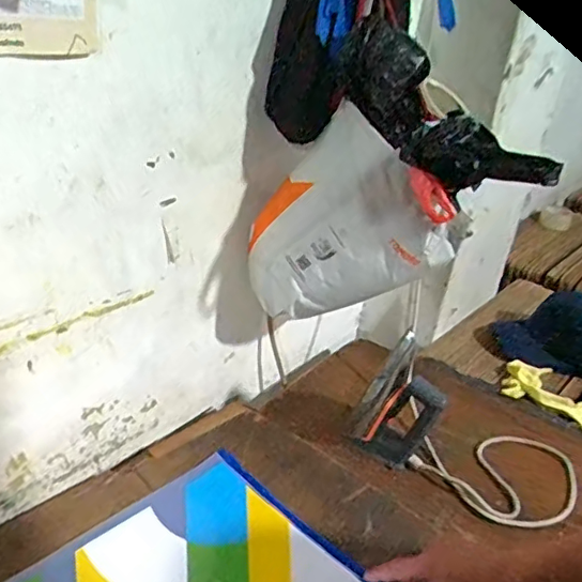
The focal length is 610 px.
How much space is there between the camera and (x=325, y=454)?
0.953 metres

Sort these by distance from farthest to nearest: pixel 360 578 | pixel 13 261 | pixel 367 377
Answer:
pixel 367 377 → pixel 360 578 → pixel 13 261

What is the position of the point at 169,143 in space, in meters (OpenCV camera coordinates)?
(-0.147, -0.178, 0.735)

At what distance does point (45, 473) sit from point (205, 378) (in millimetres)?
286

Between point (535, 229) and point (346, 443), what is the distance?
113.7 centimetres

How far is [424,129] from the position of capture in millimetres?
749

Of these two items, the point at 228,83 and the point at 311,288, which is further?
the point at 311,288

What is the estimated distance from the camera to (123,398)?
0.870 m

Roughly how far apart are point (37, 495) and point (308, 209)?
0.530 m

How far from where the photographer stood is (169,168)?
0.755 m

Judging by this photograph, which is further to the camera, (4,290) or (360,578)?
(360,578)

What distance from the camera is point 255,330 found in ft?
3.475

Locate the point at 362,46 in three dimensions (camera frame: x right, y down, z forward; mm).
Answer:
(83, -284, 705)

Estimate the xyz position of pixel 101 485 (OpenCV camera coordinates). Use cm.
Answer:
(-26.6, 27.2, 84.9)

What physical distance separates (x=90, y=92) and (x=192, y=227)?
0.237 m

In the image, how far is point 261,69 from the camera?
80.1 cm

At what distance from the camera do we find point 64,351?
0.750 meters

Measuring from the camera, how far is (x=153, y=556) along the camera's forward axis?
0.741 metres

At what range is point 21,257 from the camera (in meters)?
0.653

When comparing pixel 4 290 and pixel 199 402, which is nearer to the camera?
pixel 4 290

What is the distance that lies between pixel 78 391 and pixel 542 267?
4.309 feet

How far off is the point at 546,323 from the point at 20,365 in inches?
38.77

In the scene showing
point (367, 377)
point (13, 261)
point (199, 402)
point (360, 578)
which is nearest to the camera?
point (13, 261)
